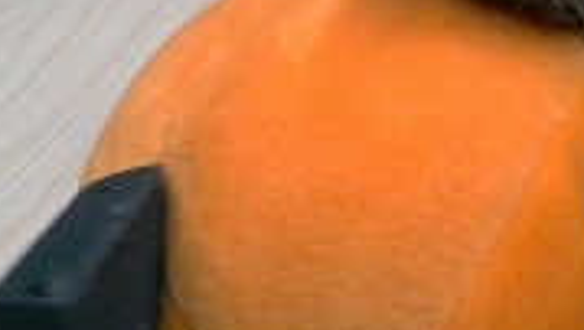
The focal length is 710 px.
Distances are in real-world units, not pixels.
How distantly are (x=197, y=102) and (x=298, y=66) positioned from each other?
0.015m

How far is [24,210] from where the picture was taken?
0.853 ft

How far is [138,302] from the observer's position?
0.268ft

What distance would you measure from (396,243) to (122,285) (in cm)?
3.0

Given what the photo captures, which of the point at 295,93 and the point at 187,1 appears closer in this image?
the point at 295,93

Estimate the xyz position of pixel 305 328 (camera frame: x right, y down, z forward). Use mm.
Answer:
(2, 18, 80)

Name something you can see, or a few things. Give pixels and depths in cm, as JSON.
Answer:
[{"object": "orange plush ball", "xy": [380, 266], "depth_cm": 7.9}]

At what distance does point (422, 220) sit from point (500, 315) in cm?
1.5

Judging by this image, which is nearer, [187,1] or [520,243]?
[520,243]

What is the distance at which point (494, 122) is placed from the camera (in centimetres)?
8.4

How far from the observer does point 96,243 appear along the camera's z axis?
0.074 m

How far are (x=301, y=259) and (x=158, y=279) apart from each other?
0.75 inches

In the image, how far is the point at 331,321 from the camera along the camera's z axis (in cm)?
7.9

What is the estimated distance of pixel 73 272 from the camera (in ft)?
0.224

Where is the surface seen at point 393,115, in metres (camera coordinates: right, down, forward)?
(0.012, -0.006, 0.085)

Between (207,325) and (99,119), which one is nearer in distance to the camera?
(207,325)

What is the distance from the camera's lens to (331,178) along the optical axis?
0.273 ft

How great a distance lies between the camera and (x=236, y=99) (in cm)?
9.2
